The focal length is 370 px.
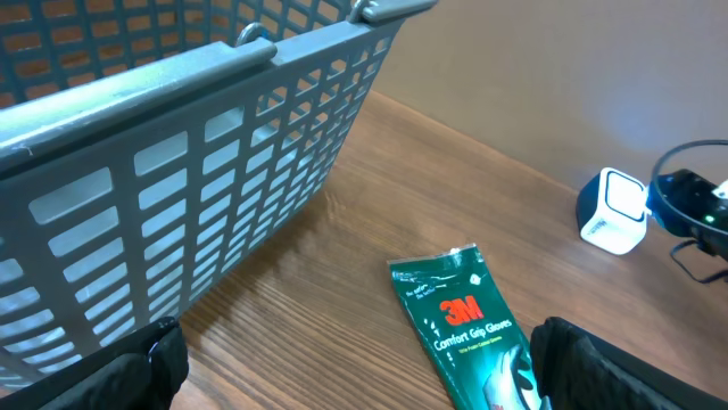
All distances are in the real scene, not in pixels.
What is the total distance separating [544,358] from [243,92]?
0.497ft

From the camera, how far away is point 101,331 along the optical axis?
0.699ft

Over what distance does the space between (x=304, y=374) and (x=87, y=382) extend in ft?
0.998

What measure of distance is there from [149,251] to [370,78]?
23.2 cm

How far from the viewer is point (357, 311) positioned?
1.319 feet

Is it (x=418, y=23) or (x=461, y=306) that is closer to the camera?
(x=461, y=306)

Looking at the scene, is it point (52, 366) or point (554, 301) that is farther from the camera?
point (554, 301)

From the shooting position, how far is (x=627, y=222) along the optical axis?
0.589 metres

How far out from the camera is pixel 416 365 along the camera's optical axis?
381 mm

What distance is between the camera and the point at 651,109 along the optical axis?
610 millimetres

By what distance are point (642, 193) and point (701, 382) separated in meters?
0.295

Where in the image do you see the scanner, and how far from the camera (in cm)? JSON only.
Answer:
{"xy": [615, 211], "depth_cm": 59.6}

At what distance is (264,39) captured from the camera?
15.1 centimetres

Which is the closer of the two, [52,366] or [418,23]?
[52,366]

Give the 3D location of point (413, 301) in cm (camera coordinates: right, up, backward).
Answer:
(5.7, -10.7, -41.8)

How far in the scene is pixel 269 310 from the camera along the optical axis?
0.373 meters

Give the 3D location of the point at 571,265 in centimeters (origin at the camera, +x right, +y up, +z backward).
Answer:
(32.3, -9.2, -56.8)

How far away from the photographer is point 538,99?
662 mm
